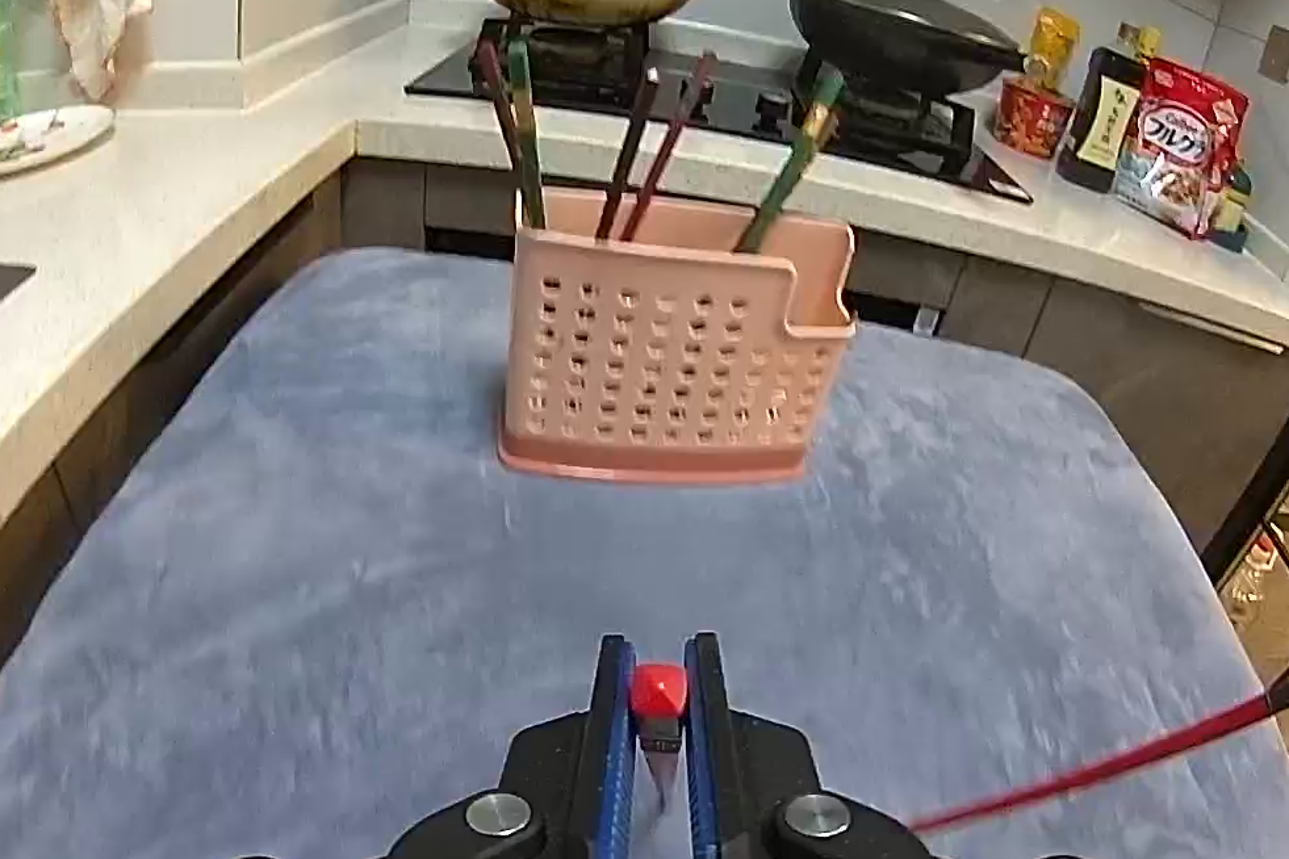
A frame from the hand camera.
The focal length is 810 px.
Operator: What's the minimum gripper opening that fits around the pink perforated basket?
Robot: 7.1 inches
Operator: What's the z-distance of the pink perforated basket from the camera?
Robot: 16.3 inches
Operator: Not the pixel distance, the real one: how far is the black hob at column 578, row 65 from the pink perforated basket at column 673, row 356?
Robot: 28.5 inches
